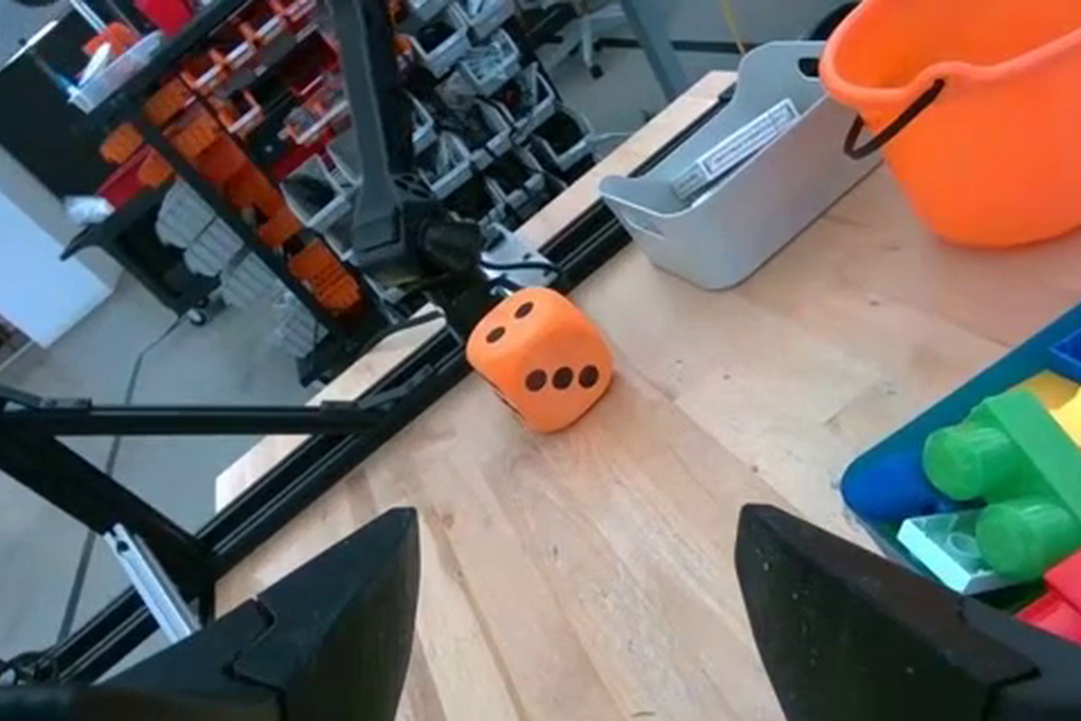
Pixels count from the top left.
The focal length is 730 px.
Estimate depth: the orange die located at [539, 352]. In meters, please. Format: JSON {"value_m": 0.512}
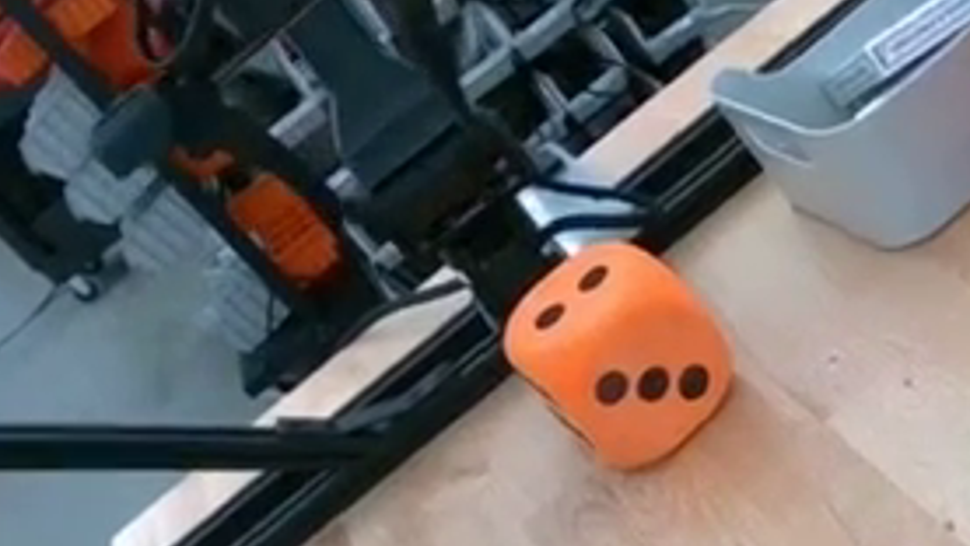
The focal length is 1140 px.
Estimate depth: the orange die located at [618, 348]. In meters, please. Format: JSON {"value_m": 0.512}
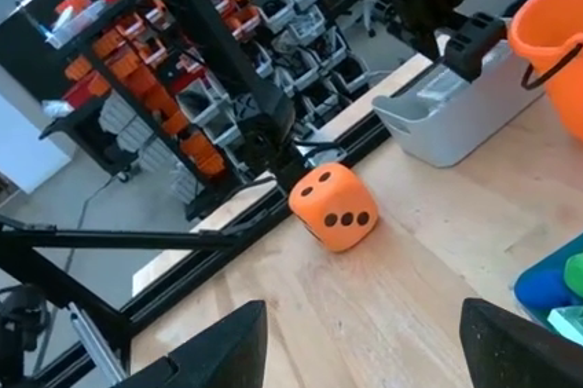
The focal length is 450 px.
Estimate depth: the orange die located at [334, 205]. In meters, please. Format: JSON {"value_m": 0.513}
